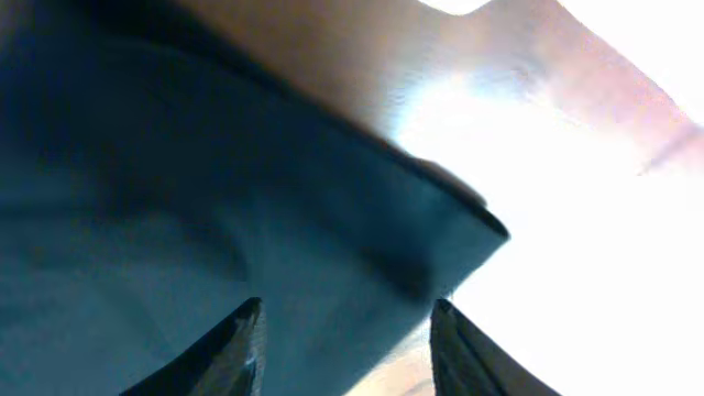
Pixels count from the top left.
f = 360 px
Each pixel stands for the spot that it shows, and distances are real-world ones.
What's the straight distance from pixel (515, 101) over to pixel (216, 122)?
75 millimeters
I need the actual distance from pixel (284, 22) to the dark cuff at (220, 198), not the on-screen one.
48 millimeters
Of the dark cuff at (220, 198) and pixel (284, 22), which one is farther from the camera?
The dark cuff at (220, 198)
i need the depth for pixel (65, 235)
99 millimeters
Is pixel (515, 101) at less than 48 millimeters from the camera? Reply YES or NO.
NO
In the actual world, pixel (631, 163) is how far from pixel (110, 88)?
137 millimeters
